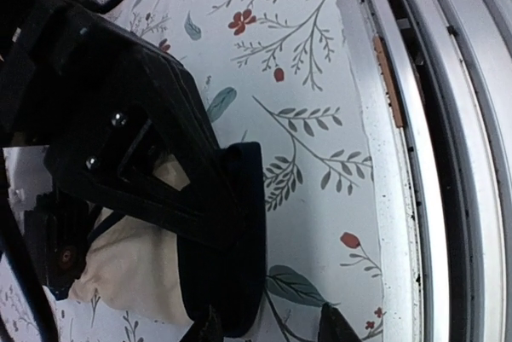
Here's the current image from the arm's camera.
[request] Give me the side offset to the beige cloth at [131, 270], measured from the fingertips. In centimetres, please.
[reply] left: 7.3cm
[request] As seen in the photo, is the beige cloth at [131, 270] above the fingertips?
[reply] yes
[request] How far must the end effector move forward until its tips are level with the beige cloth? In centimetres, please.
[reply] 3.7cm
